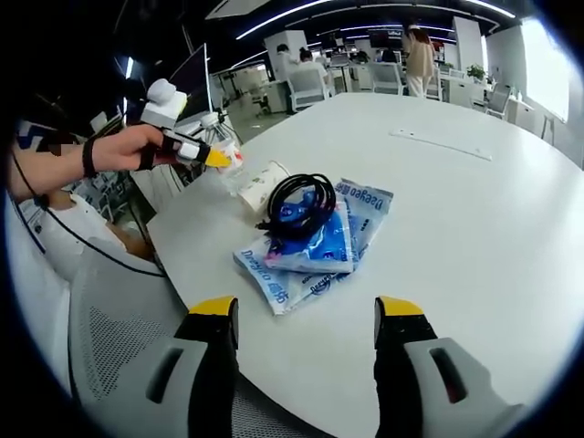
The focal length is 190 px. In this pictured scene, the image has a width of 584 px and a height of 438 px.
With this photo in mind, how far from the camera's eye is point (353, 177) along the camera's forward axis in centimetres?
34.1

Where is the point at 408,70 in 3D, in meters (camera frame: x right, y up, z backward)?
(1.338, 1.770, -1.626)

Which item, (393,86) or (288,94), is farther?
(288,94)

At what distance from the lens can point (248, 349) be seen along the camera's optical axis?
165mm

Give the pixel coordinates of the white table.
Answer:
(474,210)

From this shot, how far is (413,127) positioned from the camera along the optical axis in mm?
462

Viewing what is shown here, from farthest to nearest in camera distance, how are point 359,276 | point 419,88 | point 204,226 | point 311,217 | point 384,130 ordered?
point 419,88 > point 384,130 > point 204,226 > point 311,217 > point 359,276

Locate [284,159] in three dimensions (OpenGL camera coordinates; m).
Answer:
(-0.041, 0.131, -0.459)

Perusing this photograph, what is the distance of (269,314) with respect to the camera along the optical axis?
0.193 m

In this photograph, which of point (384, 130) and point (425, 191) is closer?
point (425, 191)

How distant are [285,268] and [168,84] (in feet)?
1.028

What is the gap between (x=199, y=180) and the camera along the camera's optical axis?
51.0cm

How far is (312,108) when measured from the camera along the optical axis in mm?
810

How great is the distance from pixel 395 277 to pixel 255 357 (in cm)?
17.7

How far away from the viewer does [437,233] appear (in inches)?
8.36

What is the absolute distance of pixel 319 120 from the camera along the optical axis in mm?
629

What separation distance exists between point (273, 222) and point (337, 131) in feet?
1.270
